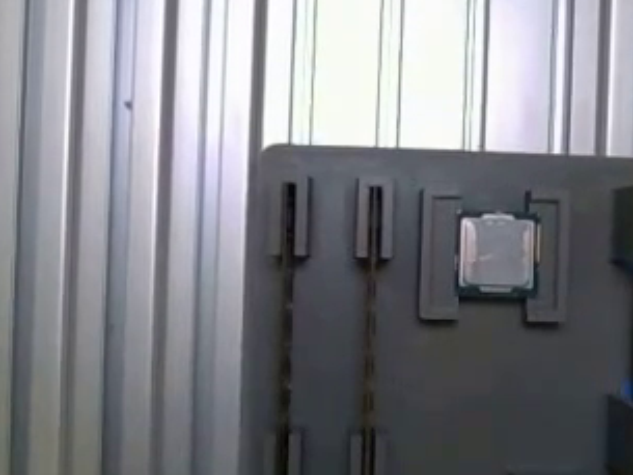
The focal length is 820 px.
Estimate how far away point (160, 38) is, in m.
0.363
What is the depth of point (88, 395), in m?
0.360
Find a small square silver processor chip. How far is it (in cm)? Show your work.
Position in the image: (497, 241)
Endpoints: (497, 212), (497, 295)
Size in the image = 295 - 212 = 83 px
Physical size ≈ 3.6 cm
Distance = focal length * physical size / size in the image = 820 * 3.6 / 83 = 35.6 cm
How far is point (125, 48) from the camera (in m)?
0.362
